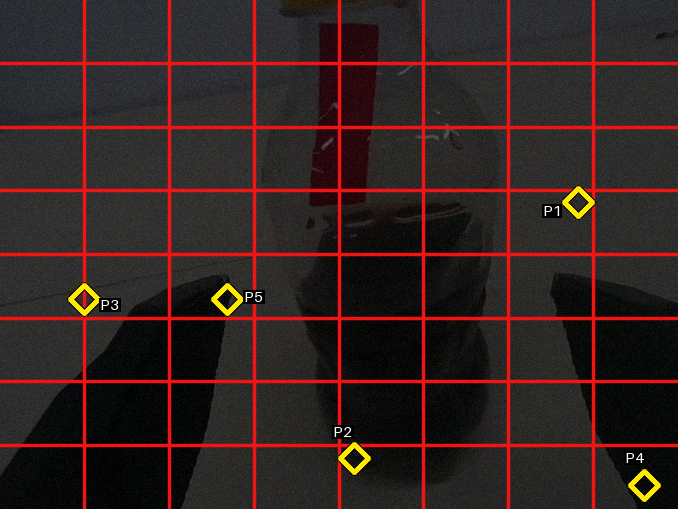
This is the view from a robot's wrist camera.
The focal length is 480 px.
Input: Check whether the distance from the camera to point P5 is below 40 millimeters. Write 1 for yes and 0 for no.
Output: 0
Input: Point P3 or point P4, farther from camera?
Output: point P3
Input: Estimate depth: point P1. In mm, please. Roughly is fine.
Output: 280 millimeters
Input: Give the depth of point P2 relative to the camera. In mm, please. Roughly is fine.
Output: 168 millimeters
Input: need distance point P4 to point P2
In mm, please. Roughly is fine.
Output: 110 millimeters
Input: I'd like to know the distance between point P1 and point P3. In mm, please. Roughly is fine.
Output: 289 millimeters
